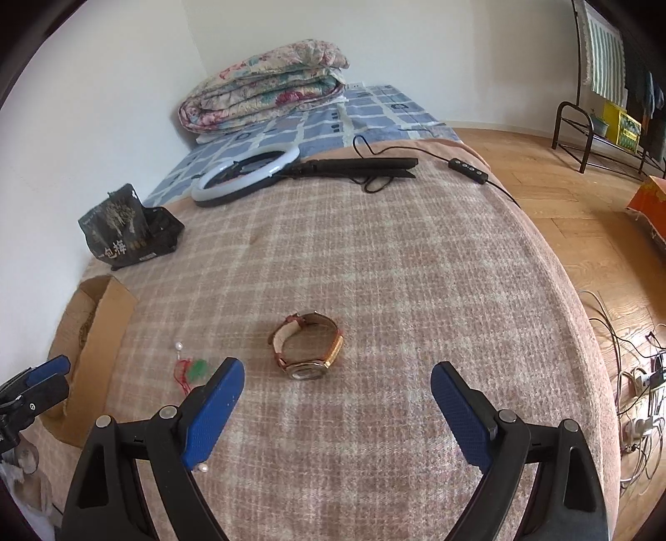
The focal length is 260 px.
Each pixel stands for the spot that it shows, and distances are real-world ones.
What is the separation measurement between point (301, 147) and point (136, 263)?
46.6cm

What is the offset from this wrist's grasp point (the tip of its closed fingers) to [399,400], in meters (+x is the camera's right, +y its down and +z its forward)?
(0.048, 0.048, 0.048)

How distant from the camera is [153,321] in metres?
0.282

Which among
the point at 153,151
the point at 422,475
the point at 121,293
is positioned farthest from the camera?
the point at 153,151

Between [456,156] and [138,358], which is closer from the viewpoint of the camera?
[138,358]

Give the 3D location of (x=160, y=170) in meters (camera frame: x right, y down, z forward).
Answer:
(-0.716, -0.483, 0.782)

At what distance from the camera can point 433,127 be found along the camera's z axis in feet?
1.722

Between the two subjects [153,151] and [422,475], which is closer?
[422,475]

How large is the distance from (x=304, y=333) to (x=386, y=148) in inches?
14.88

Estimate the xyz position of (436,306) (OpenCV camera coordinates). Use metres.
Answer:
(0.092, 0.016, 0.218)

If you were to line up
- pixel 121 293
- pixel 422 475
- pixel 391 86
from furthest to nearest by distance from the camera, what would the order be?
pixel 391 86 > pixel 121 293 > pixel 422 475

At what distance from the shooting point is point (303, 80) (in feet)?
2.528

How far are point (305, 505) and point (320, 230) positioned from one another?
11.61 inches

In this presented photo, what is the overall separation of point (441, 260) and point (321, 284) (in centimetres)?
12.6

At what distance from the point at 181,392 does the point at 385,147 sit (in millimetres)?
504

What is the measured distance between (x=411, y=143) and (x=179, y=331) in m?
0.512

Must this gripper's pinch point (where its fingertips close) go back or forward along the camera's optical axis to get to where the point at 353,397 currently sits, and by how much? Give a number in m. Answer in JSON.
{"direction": "forward", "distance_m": 0.058}

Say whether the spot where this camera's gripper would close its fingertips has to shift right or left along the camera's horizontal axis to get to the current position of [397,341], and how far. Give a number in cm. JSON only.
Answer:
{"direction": "right", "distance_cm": 5.1}

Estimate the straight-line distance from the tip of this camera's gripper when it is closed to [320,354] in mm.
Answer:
89

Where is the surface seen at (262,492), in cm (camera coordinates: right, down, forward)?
(-5.8, 16.1, 14.8)

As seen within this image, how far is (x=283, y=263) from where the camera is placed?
0.964 ft

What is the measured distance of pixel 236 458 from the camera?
16.8 cm

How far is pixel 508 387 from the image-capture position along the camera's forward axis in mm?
159

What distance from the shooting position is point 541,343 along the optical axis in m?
0.169

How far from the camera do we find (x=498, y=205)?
28.3cm

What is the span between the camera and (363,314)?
230mm

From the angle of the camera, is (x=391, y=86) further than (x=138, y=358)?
Yes
